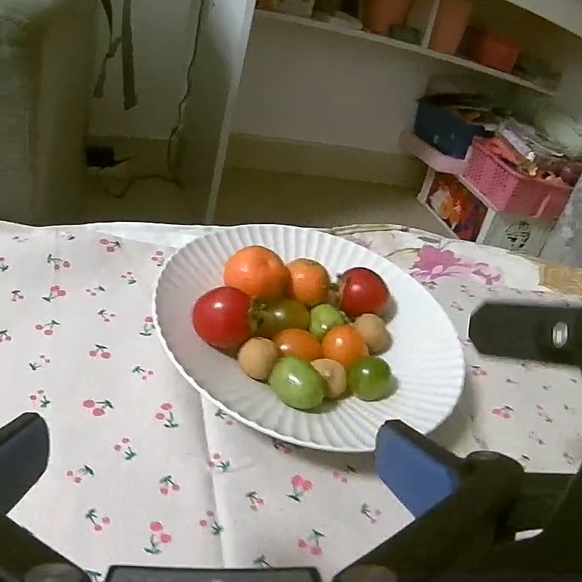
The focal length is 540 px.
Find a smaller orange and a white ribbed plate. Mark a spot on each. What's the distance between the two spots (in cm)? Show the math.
Smaller orange: at (298, 344), depth ≈ 33.5 cm
White ribbed plate: at (426, 357), depth ≈ 34.7 cm
Offset in the image plane ≈ 9.4 cm
Depth offset = 34.7 - 33.5 = 1.2 cm
Total distance = √(offset in the image plane² + depth offset²) = √(9.4² + 1.2²) = 9.5 cm
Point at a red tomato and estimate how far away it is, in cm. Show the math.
Position in the image: (222, 315)
Edges: (222, 287), (222, 349)
Apparent span = 349 - 287 = 62 px
True span ≈ 3.8 cm
Depth = focal length × true span / apparent span = 540 × 3.8 / 62 = 33.1 cm
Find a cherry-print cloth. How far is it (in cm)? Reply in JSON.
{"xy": [42, 324], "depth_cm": 35.7}
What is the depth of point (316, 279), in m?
0.374
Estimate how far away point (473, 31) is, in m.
1.122
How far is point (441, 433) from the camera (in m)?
0.335
